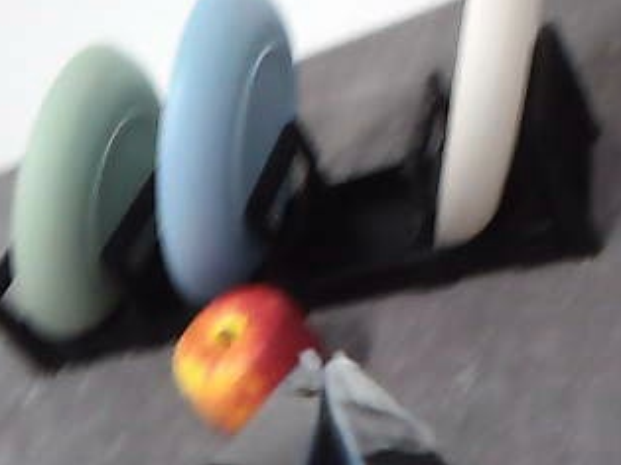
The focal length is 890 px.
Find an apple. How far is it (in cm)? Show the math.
Location: (241, 343)
Opposite edges: (189, 401), (289, 298)
Size in pixels = √((289 − 189)² + (401 − 298)²) = 144 px
Actual size ≈ 7.0 cm
Distance from the camera = focal length × actual size ÷ size in pixels = 890 × 7.0 ÷ 144 = 43.3 cm
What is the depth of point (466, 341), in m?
0.44
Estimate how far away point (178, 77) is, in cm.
43.4
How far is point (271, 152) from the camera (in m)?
0.54
